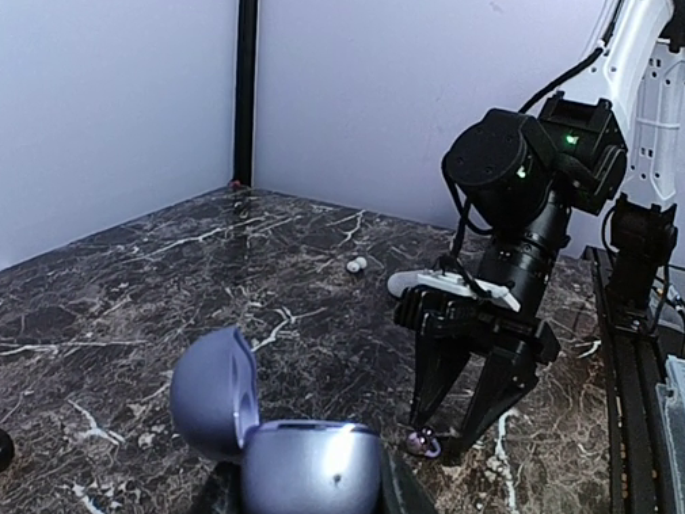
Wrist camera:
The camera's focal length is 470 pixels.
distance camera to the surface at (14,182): 52 cm
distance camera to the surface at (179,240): 65 cm
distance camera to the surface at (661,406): 37 cm
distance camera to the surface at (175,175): 83 cm
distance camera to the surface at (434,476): 30 cm
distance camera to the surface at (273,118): 96 cm
